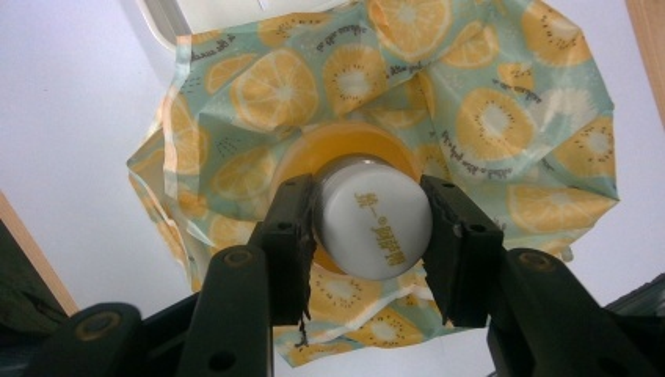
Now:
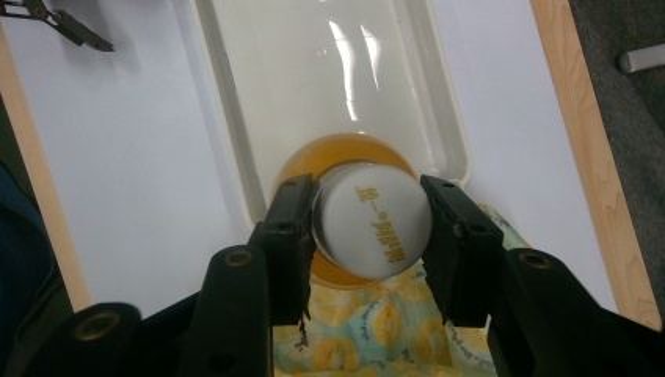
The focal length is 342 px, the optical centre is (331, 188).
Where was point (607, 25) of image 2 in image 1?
out of view
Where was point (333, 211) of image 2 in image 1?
moved
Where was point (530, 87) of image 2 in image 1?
out of view
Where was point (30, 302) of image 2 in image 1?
out of view
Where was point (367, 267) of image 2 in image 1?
moved
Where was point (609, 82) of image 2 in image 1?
out of view
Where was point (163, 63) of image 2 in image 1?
out of view
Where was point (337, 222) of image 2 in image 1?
moved
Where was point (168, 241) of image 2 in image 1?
[74, 93]
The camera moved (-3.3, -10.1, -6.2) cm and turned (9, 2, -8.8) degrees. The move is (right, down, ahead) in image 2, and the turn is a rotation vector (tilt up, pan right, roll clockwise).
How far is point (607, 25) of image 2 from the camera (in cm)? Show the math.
In image 1: out of view, so can't triangulate
Depth by eye ~ 110.3 cm
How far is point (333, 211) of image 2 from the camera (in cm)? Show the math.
In image 1: it moved, so can't triangulate
Depth by eye ~ 9.0 cm
